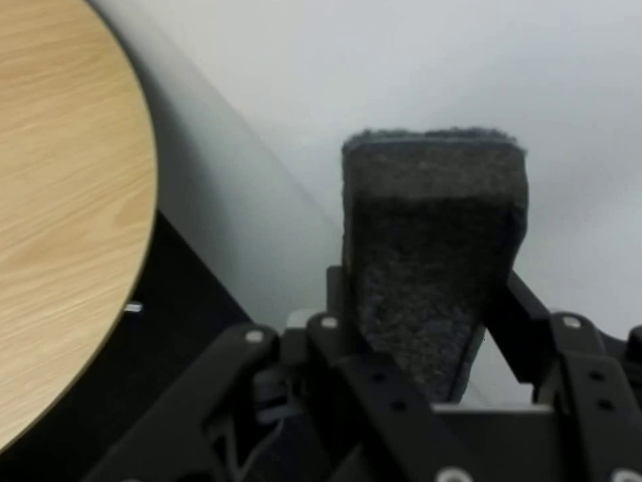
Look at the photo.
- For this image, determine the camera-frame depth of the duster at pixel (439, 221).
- The depth is 0.129 m.
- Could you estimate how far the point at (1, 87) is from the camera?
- The depth is 0.583 m.
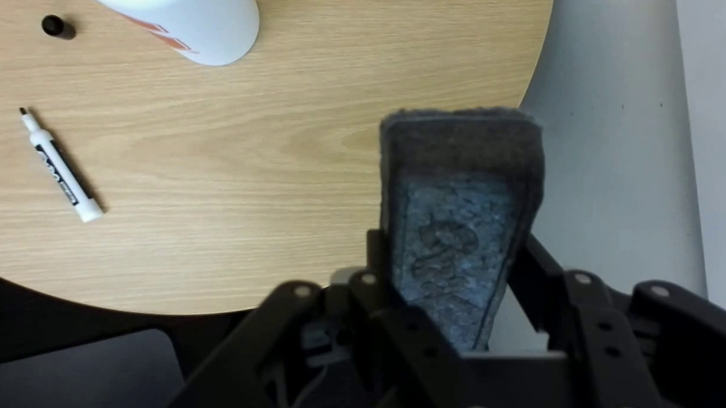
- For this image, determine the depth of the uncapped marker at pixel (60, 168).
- The depth is 0.416 m.
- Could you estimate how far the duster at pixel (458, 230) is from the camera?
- The depth is 0.131 m.
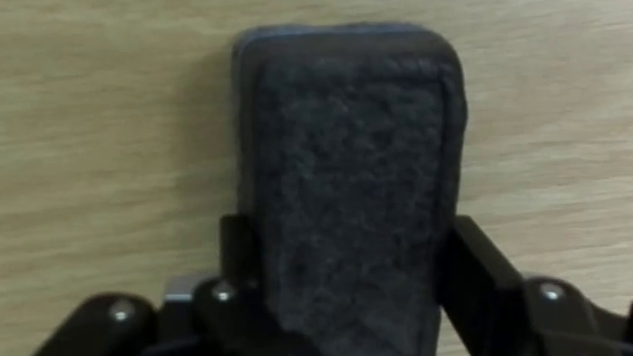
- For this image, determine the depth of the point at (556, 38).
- The depth is 0.179 m.
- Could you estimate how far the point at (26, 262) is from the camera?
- The depth is 0.175 m.
